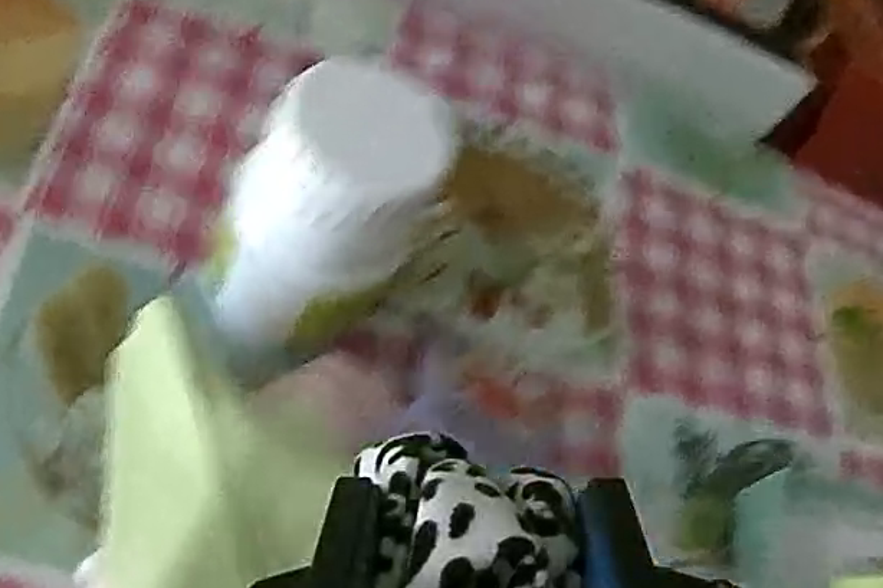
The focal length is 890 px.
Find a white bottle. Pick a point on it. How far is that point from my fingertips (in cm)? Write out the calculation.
Where the fingertips would meet: at (470, 509), depth: about 13.1 cm
White bottle: at (334, 196), depth: about 22.9 cm
Ahead = object depth - fingertip depth = 22.9 - 13.1 = 9.8 cm
Right of the fingertips: about -3.6 cm
Down from the fingertips: about -5.7 cm
Straight-line distance = sqrt(ahead^2 + right^2 + down^2) = sqrt(9.8^2 + (-3.6)^2 + (-5.7)^2) = 11.9 cm
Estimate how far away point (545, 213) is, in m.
0.389
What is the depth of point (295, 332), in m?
0.282
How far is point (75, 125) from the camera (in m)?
0.309
